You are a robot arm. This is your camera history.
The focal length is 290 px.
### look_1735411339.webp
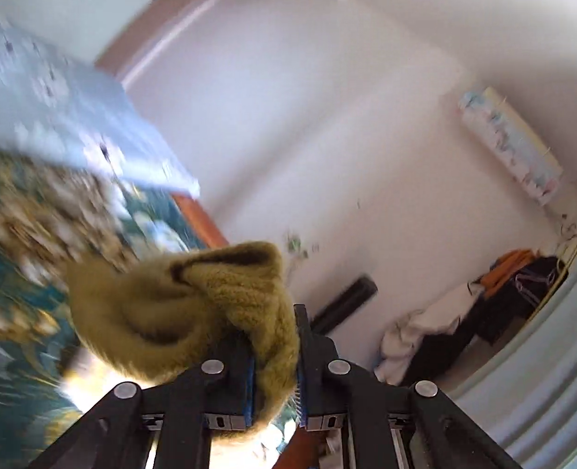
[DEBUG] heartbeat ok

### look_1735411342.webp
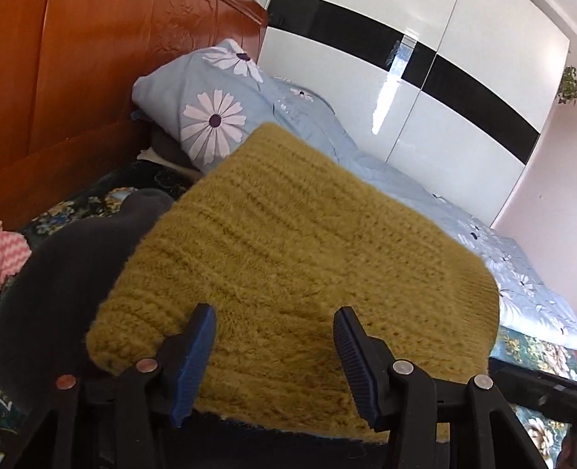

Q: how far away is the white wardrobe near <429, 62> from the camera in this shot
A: about 4.4 ft
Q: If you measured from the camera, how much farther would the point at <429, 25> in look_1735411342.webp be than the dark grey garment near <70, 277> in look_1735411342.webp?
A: about 3.6 ft
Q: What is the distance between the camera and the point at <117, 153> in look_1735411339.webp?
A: about 1.9 ft
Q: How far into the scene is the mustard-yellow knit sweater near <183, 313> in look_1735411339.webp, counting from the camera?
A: about 0.4 ft
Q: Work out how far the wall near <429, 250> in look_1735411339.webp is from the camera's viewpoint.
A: about 5.3 ft
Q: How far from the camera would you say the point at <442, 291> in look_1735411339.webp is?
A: about 5.1 ft
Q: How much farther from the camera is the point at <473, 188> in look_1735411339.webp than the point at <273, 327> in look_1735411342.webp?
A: 4.7 ft
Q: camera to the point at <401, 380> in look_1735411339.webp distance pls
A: about 4.8 ft
